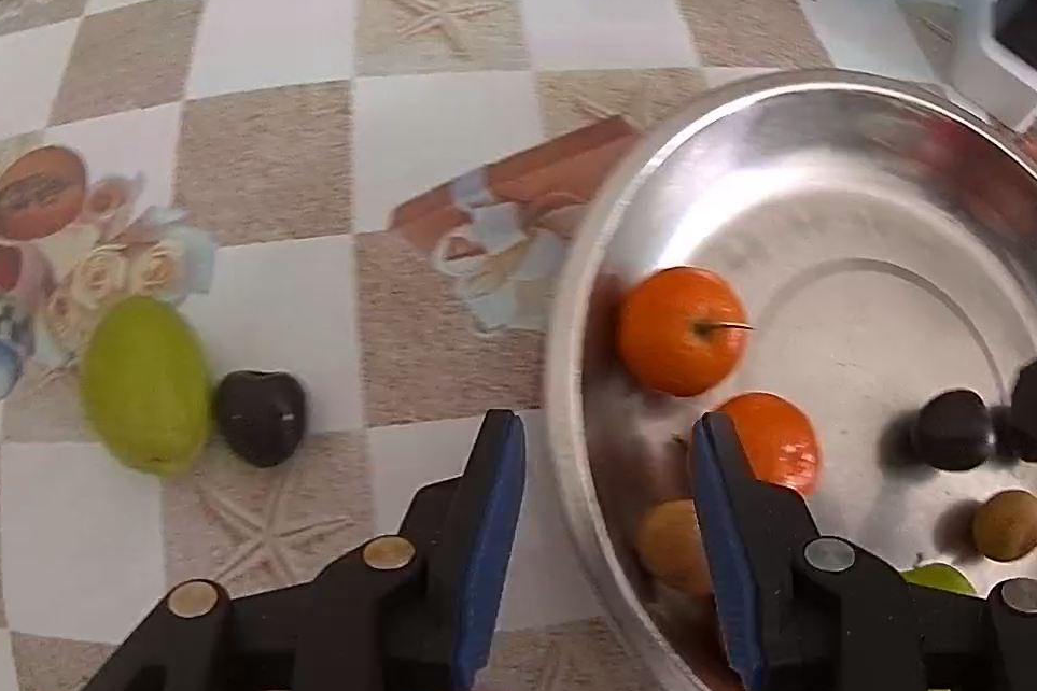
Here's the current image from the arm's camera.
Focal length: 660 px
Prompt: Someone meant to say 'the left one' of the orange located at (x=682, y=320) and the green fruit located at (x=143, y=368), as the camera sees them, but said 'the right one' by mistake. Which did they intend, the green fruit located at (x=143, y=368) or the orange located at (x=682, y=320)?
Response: The green fruit.

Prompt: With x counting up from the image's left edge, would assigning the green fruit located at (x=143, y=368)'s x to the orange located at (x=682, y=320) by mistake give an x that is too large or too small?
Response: Too small.

